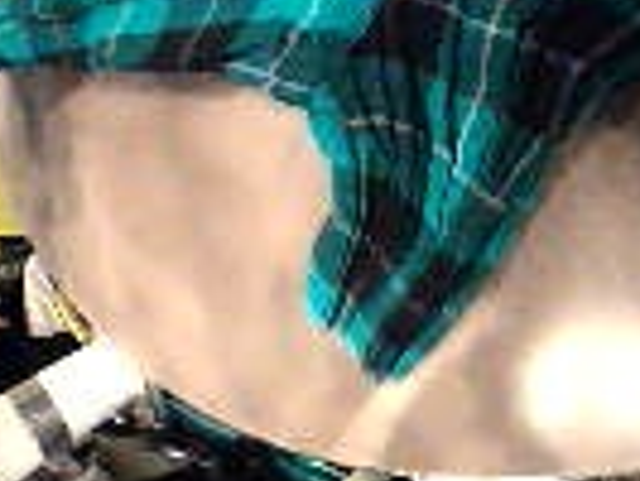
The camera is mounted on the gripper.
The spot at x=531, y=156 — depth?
9.9 centimeters

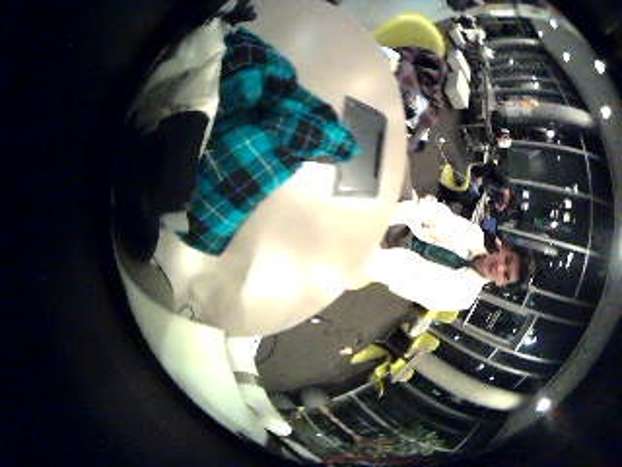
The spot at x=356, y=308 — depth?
147.1 centimeters

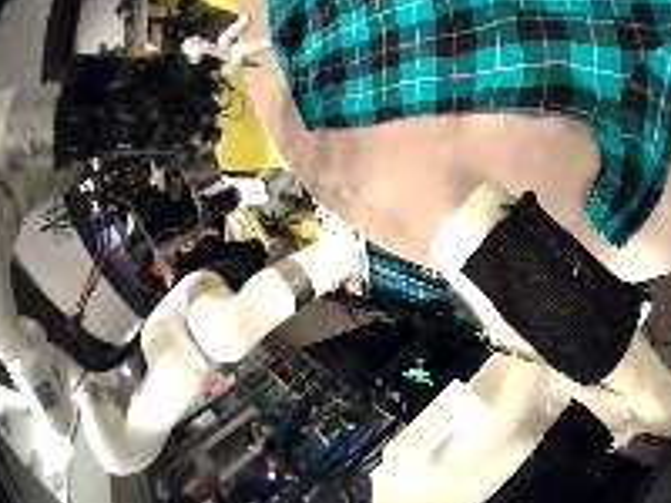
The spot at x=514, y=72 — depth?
14.2 centimeters

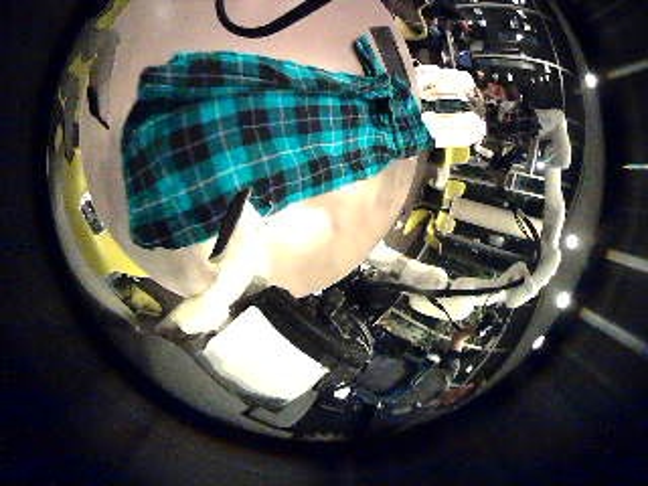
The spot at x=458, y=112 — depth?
67.7 centimeters

